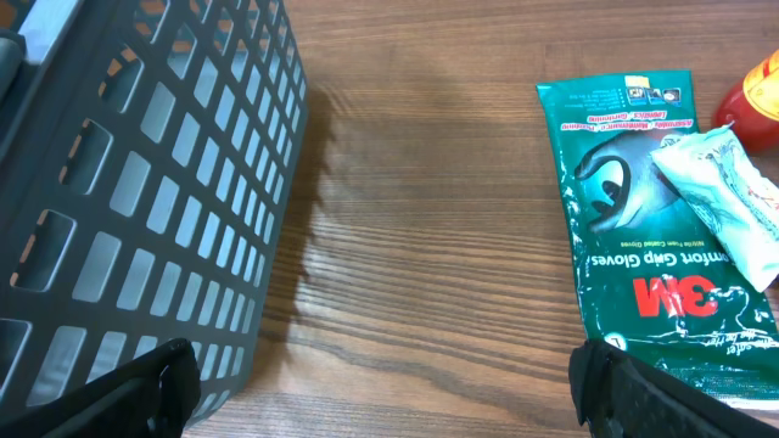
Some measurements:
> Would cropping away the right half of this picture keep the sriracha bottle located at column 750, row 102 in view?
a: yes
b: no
b
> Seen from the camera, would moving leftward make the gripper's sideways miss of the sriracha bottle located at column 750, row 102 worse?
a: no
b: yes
b
